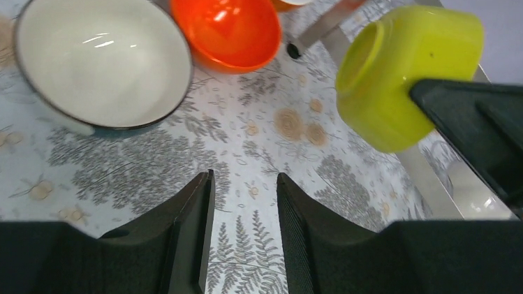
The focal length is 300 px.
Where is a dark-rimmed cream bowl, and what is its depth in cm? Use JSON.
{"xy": [104, 54], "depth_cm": 26.2}
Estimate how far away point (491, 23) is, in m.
0.530
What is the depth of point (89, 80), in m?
0.254
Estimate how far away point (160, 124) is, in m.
0.274
